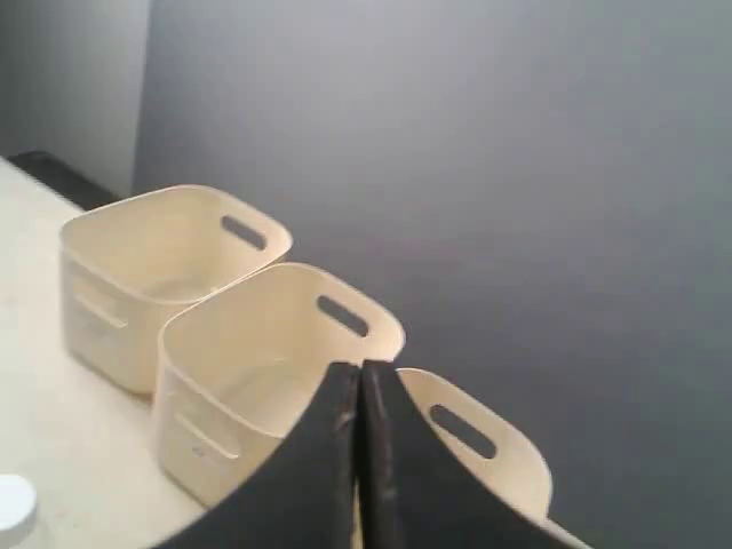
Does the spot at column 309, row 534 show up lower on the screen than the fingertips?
yes
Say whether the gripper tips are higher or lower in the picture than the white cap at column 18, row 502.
higher
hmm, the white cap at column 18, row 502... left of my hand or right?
left
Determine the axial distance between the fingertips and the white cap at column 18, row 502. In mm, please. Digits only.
164
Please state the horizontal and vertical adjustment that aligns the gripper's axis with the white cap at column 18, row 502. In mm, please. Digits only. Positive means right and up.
[-202, -187]
